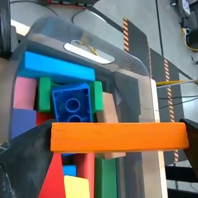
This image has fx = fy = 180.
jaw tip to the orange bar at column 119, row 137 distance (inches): 0.8
